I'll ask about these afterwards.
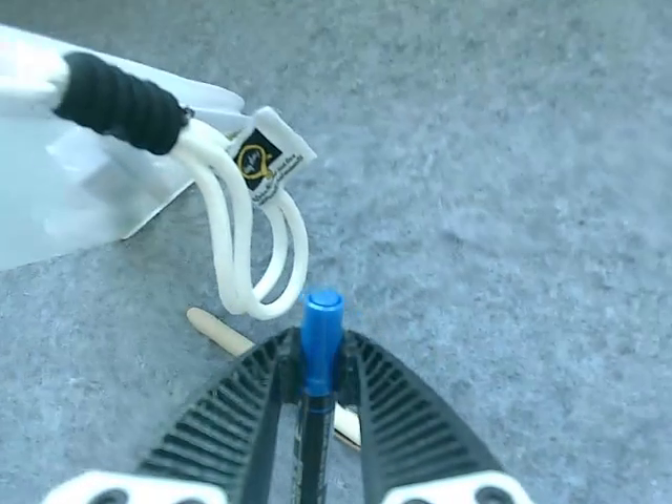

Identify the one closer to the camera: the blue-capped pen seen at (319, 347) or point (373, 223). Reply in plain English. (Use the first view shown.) Going with the blue-capped pen seen at (319, 347).
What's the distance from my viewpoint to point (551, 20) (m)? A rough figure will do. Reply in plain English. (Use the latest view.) Approximately 0.23 metres.
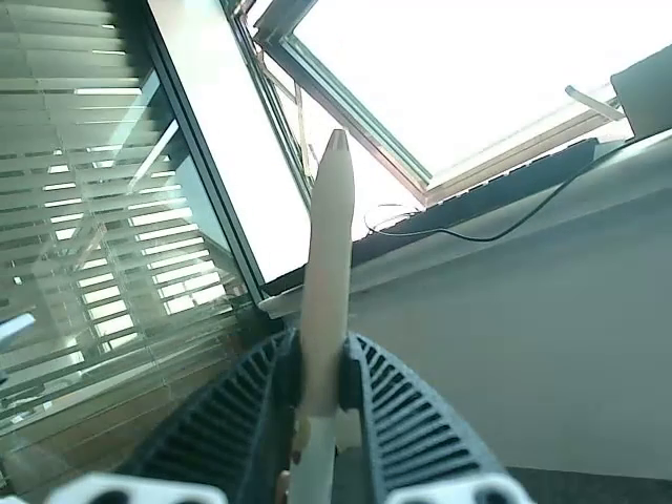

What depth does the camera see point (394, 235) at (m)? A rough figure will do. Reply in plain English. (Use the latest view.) Around 0.48 metres.
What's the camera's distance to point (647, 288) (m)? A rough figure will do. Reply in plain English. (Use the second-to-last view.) About 0.19 metres from the camera.
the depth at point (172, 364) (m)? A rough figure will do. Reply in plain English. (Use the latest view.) Estimated at 0.65 metres.
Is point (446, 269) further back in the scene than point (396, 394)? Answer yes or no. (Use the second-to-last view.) yes
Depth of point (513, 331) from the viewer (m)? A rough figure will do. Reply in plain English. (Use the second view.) 0.46 metres, roughly.
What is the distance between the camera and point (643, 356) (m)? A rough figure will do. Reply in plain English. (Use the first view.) It's roughly 0.18 metres from the lens.
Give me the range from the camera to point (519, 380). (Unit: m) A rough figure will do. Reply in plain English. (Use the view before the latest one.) About 0.20 metres from the camera.
